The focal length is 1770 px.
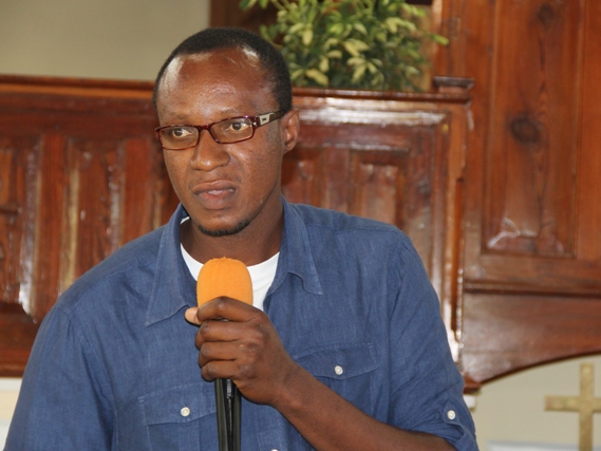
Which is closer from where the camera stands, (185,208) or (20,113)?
(185,208)

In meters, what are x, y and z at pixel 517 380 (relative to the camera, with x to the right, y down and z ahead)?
(0.95, 0.68, 7.76)

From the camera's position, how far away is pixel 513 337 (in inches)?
268

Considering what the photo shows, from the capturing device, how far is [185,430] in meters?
3.42

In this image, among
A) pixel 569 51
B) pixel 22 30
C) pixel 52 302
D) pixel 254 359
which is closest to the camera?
pixel 254 359

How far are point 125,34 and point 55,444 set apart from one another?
7.19m

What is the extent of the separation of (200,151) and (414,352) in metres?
0.61

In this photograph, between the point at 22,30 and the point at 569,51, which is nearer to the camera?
the point at 569,51

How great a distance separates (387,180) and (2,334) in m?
1.35

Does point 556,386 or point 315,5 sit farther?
point 556,386

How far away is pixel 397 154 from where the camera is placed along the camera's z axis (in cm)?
585

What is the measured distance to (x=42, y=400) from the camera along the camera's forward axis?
335 centimetres

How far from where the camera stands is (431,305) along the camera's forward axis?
3.65 meters

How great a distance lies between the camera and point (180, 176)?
3405mm

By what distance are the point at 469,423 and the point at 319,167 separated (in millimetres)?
2452

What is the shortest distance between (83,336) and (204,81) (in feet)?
1.78

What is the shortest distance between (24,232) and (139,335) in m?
2.35

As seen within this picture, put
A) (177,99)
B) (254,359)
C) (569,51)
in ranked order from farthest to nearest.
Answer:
(569,51) → (177,99) → (254,359)

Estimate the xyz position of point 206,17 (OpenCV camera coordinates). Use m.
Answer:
(-0.55, -1.22, 10.41)

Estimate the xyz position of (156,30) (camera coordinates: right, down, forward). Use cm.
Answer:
(-84, -114, 1035)

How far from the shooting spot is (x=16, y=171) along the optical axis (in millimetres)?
5774

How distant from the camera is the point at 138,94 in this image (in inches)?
231

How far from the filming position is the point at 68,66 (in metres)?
10.2
